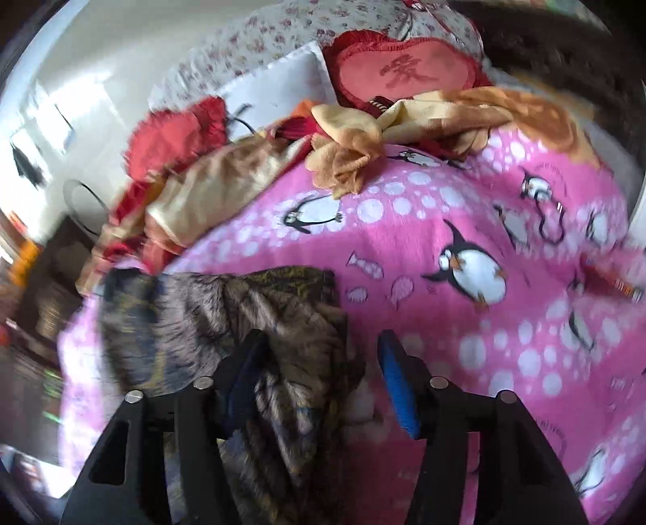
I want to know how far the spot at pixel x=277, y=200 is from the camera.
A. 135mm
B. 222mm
B
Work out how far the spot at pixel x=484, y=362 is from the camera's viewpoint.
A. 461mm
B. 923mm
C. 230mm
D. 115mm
D
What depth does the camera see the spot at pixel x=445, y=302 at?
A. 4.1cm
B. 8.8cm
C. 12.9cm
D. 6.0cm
C
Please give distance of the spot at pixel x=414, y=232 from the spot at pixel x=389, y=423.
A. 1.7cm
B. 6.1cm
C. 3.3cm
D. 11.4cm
D
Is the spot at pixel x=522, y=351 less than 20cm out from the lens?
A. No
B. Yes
B
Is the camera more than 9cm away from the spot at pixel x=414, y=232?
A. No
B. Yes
B
